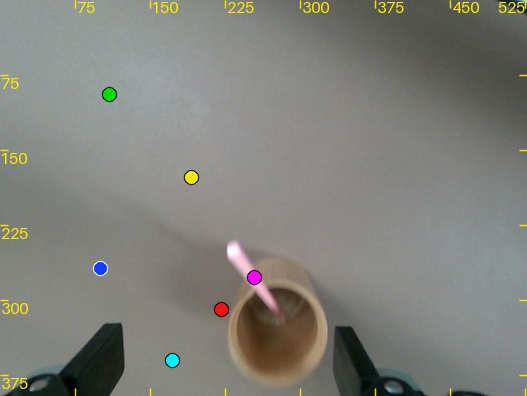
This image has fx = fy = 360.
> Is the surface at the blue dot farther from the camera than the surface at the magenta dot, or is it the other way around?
the surface at the blue dot
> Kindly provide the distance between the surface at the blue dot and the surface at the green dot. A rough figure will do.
8 in
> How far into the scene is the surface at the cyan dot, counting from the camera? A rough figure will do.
16 in
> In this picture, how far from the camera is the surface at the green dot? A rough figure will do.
16 in
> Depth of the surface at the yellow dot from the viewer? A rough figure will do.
16 in
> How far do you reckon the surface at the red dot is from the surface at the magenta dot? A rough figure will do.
7 in
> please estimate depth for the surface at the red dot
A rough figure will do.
16 in
